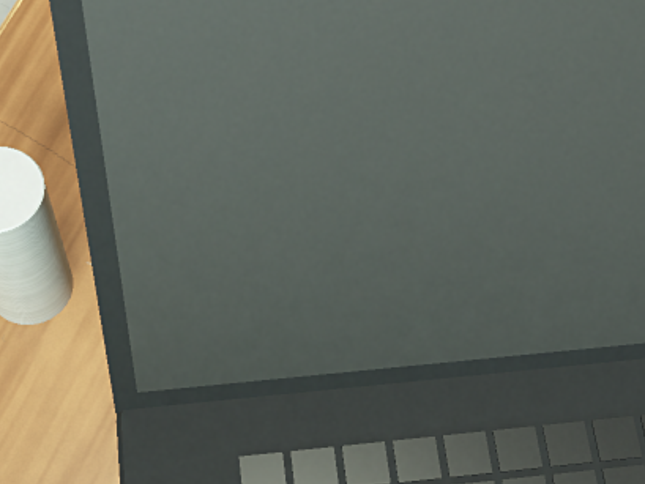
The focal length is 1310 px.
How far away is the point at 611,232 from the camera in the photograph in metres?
0.457

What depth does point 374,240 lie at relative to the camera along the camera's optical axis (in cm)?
44.5

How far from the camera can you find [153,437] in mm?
481

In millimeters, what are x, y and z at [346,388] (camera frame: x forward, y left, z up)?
(493, -9, -55)

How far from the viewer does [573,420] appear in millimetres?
492

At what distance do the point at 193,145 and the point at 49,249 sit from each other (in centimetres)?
9.0

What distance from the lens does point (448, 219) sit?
443 mm

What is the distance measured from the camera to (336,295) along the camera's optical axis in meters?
0.460

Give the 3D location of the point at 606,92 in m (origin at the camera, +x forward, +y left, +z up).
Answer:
(0.417, -0.090, 0.048)

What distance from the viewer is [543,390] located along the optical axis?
49.7 cm

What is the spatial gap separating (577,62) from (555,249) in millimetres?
78

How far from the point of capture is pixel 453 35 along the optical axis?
0.395 metres

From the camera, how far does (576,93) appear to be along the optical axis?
0.415 meters

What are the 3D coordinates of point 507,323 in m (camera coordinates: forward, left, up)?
(0.481, -0.068, -0.030)
